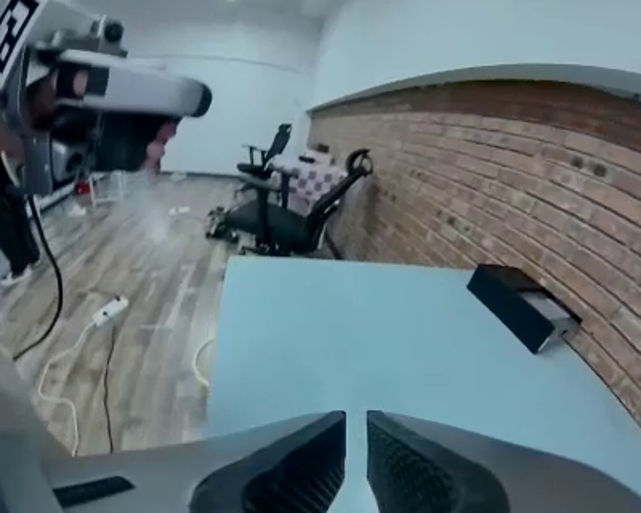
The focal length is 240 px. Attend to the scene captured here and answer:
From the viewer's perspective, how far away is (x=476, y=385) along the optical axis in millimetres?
302

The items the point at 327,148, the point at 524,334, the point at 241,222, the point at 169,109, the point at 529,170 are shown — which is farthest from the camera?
the point at 327,148

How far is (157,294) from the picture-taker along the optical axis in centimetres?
143.5

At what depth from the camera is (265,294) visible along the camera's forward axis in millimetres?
431

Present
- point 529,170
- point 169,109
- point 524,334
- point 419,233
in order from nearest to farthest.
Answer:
point 169,109, point 524,334, point 529,170, point 419,233

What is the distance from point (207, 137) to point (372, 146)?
346.2cm

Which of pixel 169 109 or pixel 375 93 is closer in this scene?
pixel 169 109

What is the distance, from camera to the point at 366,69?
5.180 ft

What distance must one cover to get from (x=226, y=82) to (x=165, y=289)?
3.757 metres

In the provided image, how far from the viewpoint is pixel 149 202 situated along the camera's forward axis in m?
2.820

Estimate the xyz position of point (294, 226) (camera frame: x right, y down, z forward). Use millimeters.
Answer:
(-180, -203, 1660)

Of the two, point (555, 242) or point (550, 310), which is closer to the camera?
point (550, 310)

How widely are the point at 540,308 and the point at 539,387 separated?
0.179m

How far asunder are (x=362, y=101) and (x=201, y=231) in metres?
1.895

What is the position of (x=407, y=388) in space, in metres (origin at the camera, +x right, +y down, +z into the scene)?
(0.121, 0.185, 0.292)

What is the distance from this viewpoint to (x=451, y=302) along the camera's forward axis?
508 mm

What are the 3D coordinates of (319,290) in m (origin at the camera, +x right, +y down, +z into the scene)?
(-0.002, 0.067, 0.467)

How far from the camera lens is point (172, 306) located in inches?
53.46

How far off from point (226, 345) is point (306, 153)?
2440mm

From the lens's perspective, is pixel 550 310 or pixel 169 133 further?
pixel 550 310

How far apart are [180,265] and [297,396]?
5.991 ft

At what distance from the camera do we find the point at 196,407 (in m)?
0.856

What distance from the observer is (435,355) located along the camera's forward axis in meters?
0.356
